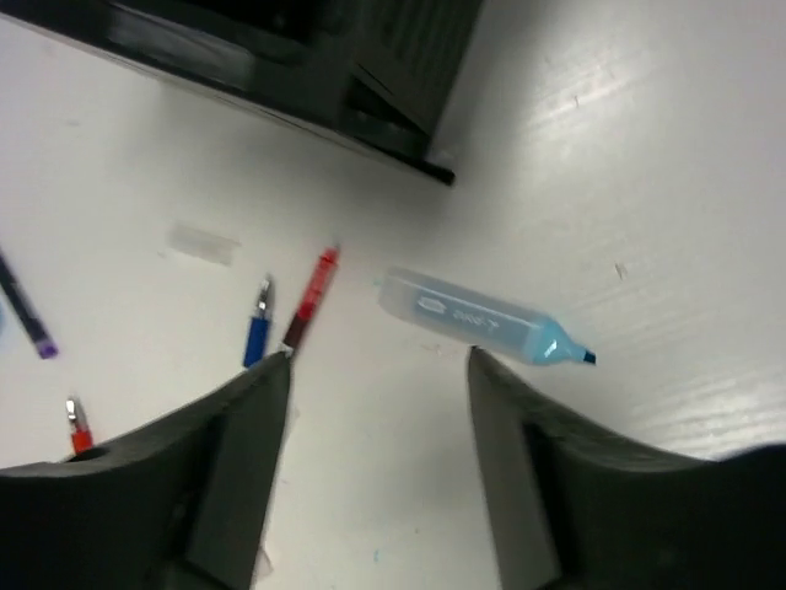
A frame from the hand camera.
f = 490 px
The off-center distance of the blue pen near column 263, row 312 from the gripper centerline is 0.07 metres to the left.
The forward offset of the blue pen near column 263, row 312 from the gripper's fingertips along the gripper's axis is 0.09 metres.
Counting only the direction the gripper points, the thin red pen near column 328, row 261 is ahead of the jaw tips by 0.10 metres.
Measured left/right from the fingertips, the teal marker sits 0.06 metres to the right.
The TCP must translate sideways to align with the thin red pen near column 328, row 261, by 0.03 metres to the left.
